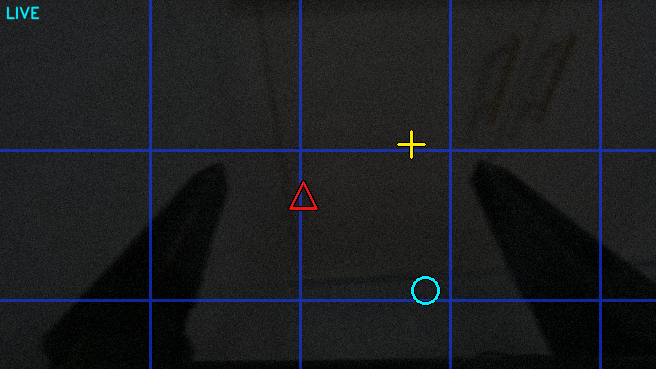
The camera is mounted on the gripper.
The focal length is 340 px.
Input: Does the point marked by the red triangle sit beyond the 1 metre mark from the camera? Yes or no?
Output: No
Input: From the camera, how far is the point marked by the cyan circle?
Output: The point marked by the cyan circle has a depth from the camera of 0.938 metres.
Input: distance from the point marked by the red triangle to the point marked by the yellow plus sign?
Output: The point marked by the red triangle and the point marked by the yellow plus sign sit about 0.228 metres from each other.
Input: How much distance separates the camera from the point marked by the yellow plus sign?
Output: The camera is separated from the point marked by the yellow plus sign by 0.594 metres.
